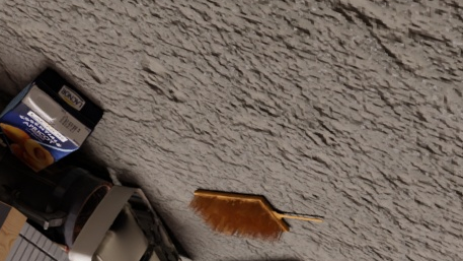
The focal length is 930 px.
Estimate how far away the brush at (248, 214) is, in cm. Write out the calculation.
Opposite edges: (190, 202), (323, 220)
Physical size across the view ≈ 10.9 cm
Size in pixels = √((323 - 190)² + (220 - 202)²) = 134 px
Depth = focal length · physical size / size in pixels = 930 · 10.9 / 134 = 75.6 cm
